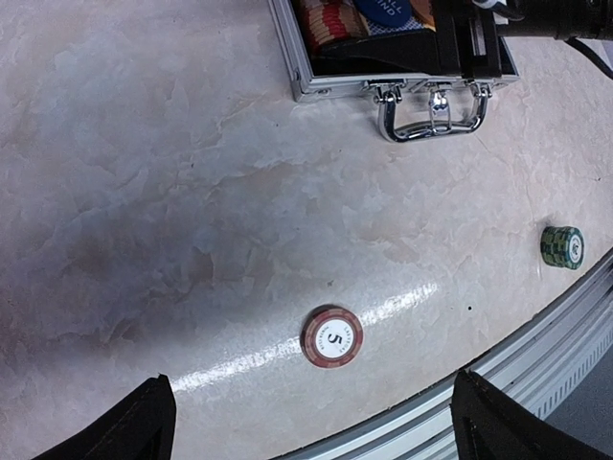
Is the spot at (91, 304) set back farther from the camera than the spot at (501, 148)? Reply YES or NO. NO
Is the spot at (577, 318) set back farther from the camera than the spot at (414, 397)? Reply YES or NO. YES
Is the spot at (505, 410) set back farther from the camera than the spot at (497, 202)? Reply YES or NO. NO
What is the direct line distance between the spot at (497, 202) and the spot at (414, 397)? 17.6 cm
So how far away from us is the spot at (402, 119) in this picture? 23.7 cm
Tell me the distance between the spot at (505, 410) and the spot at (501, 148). 26.7 cm
